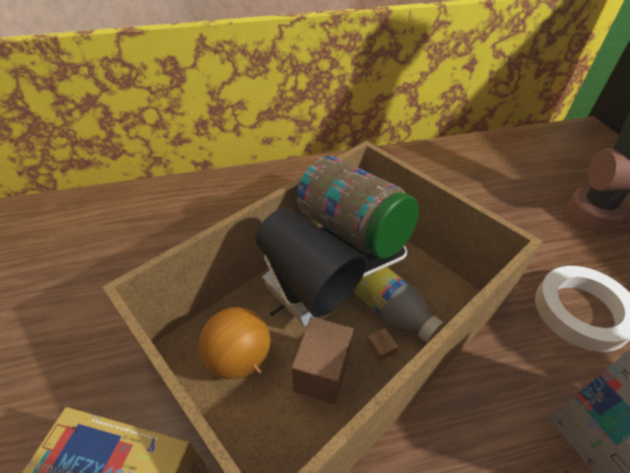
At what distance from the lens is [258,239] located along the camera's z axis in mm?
432

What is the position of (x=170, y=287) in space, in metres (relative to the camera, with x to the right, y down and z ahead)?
(-0.161, 0.057, 0.448)

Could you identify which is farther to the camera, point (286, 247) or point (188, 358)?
point (188, 358)

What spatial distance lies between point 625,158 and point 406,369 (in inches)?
17.92

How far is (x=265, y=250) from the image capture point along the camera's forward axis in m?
0.427

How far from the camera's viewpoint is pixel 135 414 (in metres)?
0.428

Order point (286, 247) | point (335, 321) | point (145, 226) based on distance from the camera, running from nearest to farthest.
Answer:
point (286, 247), point (335, 321), point (145, 226)

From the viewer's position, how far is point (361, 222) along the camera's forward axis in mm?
419

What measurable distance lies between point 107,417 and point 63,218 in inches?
13.77

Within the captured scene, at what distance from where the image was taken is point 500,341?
487 millimetres

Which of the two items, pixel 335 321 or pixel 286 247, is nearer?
pixel 286 247

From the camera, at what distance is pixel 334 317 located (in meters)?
0.506

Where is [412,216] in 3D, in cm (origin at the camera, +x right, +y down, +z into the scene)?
(10.9, -2.2, 44.6)

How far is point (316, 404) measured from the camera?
1.417 ft

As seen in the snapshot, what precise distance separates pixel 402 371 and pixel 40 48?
2.211 feet

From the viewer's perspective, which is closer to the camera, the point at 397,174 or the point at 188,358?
the point at 188,358

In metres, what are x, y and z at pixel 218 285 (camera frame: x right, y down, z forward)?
(-0.122, 0.061, 0.505)

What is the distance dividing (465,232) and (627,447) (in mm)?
257

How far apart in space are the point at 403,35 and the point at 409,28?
0.050ft

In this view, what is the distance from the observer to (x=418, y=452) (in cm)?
40.2

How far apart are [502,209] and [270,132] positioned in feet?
1.460

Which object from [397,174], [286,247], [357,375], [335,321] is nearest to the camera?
[286,247]

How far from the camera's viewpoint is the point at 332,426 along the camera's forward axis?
0.417m
